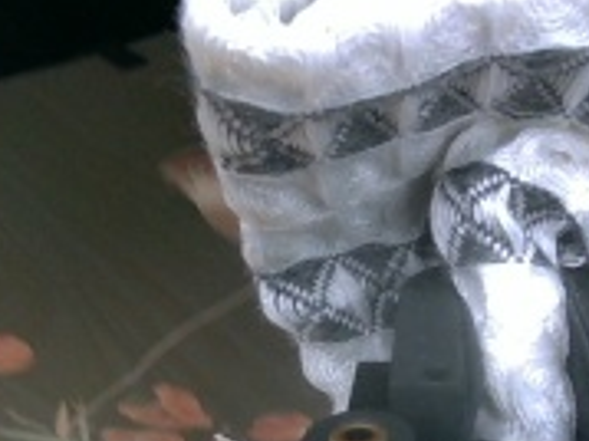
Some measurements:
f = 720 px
- what depth is the tray at <18, 294> at
- 0.152 metres.
- camera-to-spot at <70, 159> minus camera-to-spot at <488, 278>?
- 0.046 metres.
- the spot at <554, 87> further than 0.06 metres from cam
- Yes.
- The spot at <179, 136>: less than 0.2 metres from camera?
- Yes.
- Which of the spot at <241, 337> or the spot at <511, 67> is the shorter distance from the camera?
- The spot at <511, 67>.
- quick q: the spot at <422, 284> under 0.04 metres from the cam?
- No.
